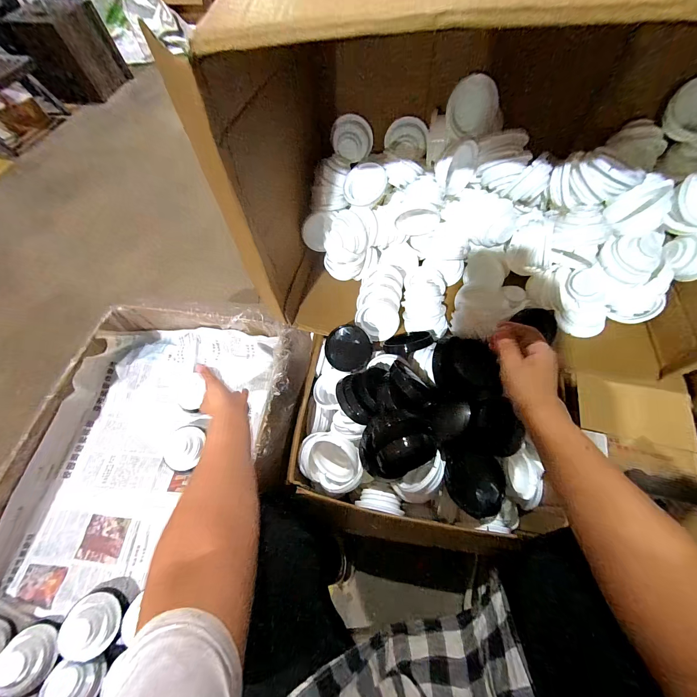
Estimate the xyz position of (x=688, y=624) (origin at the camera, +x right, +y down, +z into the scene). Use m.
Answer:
(0.251, 0.204, 0.218)

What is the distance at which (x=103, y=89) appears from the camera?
157.9 centimetres

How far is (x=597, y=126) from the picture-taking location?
0.476 metres

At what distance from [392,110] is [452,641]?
831 millimetres

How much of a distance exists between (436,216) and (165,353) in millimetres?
661

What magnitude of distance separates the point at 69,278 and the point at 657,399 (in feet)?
6.605

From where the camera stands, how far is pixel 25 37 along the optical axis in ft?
4.688

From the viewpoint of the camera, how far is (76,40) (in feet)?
4.796

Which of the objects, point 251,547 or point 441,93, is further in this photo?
point 441,93

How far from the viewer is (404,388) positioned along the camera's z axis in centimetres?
43.7

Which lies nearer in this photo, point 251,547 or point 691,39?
point 251,547

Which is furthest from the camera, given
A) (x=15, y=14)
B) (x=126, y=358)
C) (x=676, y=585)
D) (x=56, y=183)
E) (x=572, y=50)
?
(x=15, y=14)

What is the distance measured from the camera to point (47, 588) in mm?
496

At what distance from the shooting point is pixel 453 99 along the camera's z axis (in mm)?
449

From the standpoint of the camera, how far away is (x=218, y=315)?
0.619 meters

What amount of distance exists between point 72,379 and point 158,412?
163 mm

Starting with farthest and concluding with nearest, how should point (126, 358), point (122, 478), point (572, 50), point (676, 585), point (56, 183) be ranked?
1. point (56, 183)
2. point (126, 358)
3. point (122, 478)
4. point (572, 50)
5. point (676, 585)

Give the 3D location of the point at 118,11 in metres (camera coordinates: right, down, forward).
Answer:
(-1.318, -1.928, 1.688)

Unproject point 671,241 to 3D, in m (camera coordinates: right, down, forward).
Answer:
(0.517, -0.171, 0.472)

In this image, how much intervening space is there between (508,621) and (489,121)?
0.705 metres

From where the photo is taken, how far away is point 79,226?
1.222m

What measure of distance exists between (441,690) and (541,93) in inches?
34.02

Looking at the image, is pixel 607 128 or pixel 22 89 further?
pixel 22 89
